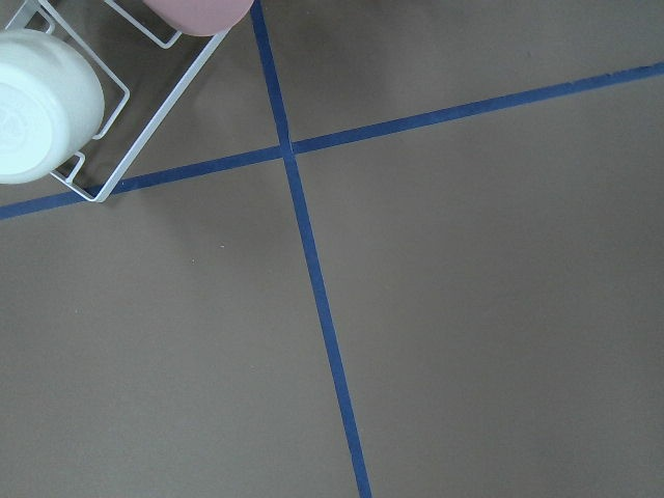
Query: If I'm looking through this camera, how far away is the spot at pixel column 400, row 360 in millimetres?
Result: 389 mm
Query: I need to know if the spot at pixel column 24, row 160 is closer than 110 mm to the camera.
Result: No
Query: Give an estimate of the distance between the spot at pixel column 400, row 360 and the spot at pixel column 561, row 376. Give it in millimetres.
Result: 133 mm
